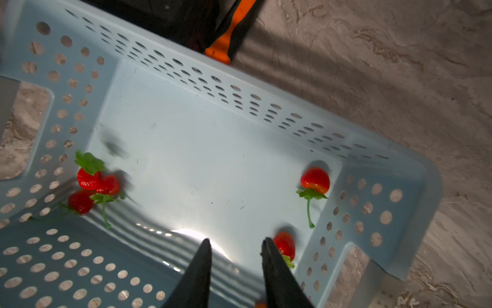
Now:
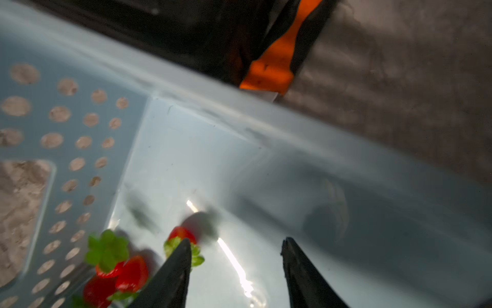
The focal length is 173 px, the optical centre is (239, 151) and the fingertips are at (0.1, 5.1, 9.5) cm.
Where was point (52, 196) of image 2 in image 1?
[50, 117]
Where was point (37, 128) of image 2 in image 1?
[46, 65]
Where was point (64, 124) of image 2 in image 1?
[62, 67]
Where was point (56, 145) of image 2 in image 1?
[56, 80]
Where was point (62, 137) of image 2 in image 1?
[60, 75]
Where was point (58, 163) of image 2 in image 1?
[55, 93]
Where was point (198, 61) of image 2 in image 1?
[172, 39]
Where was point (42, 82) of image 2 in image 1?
[51, 35]
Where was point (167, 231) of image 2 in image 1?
[134, 156]
